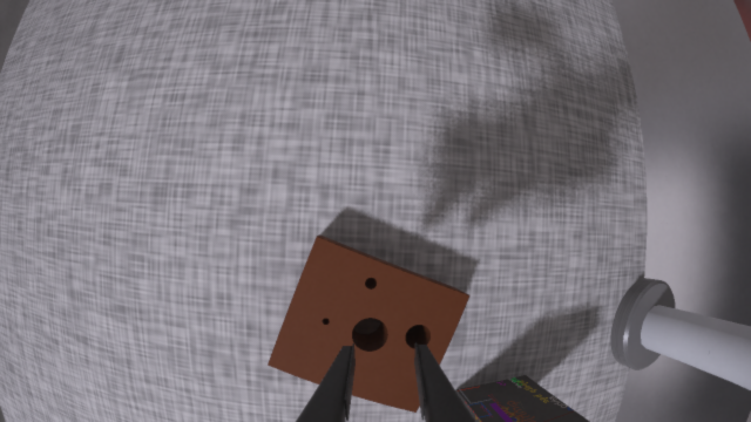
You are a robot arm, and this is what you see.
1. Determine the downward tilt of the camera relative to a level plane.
83°
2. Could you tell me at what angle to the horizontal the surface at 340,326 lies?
0°
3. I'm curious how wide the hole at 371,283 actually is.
0.7 cm
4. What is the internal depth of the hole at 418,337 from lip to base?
2.9 cm
